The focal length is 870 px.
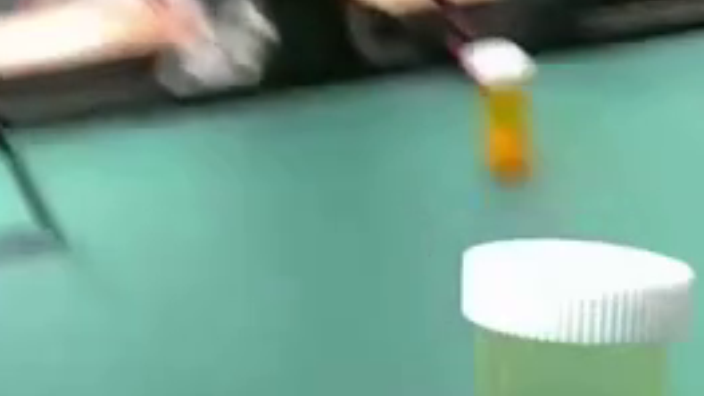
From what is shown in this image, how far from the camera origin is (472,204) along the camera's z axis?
1.379 feet

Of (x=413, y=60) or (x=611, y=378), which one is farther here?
(x=413, y=60)

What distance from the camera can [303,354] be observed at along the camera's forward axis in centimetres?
35.9

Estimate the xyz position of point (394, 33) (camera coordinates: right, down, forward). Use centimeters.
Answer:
(2.7, -9.5, 52.8)

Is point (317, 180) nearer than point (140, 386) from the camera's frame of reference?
No

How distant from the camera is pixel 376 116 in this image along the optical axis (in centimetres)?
49.9

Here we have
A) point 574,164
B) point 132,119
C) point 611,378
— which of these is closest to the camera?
point 611,378

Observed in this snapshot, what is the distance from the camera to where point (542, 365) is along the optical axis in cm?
8.9

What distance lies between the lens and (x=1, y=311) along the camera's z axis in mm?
418

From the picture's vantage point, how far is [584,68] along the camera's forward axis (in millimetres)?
502

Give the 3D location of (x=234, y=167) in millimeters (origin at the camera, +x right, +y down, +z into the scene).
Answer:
(-60, -15, 481)

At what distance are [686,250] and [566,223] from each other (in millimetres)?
57

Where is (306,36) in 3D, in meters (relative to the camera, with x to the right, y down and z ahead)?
(-0.024, -0.091, 0.521)

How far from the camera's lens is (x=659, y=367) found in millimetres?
92

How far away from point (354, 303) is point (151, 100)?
8.62 inches

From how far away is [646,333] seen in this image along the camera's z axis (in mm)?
88

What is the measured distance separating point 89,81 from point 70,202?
0.350 feet

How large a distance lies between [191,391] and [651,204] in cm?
22.2

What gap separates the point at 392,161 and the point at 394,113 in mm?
46

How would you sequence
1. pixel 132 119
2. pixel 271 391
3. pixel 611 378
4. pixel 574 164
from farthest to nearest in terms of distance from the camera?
pixel 132 119, pixel 574 164, pixel 271 391, pixel 611 378

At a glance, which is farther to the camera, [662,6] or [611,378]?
[662,6]

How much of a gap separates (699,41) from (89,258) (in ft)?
1.177

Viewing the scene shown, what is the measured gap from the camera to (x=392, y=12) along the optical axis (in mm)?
536
